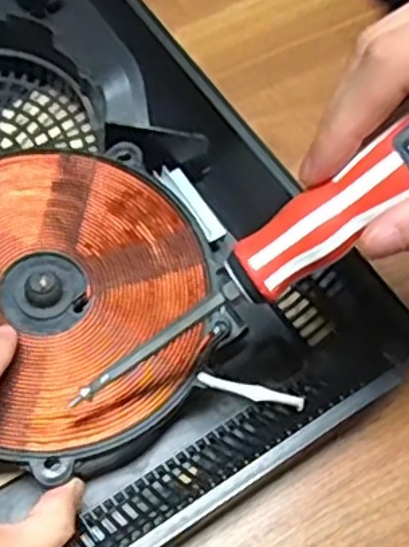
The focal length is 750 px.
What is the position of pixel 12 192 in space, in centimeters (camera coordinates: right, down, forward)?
(-9.4, -3.9, 37.1)

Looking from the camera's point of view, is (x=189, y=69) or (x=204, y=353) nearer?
(x=204, y=353)

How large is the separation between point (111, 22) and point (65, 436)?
0.25 m

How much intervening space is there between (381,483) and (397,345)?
0.08 m

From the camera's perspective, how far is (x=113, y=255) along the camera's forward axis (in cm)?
36.1

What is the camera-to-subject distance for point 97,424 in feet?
1.04

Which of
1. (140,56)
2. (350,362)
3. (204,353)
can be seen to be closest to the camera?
(204,353)

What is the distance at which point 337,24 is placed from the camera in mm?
518

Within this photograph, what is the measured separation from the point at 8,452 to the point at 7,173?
14.3 cm

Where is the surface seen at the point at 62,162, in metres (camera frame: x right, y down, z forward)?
(-0.071, -0.053, 0.381)

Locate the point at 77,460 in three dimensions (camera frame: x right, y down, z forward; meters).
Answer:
(-0.055, 0.080, 0.313)

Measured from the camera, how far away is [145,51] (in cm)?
43.2

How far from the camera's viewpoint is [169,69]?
1.374 ft

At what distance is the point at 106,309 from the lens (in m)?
0.35

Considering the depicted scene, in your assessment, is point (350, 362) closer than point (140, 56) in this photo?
Yes

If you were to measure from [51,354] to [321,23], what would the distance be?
0.30 m

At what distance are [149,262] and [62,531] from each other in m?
0.13

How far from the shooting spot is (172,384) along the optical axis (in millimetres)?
335

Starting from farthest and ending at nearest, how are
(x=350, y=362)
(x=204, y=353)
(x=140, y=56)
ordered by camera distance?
(x=140, y=56) → (x=350, y=362) → (x=204, y=353)

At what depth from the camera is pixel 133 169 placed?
0.38 m

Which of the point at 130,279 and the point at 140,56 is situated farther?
the point at 140,56

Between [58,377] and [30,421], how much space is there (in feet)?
0.08

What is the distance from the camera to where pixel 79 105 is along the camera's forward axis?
1.445ft
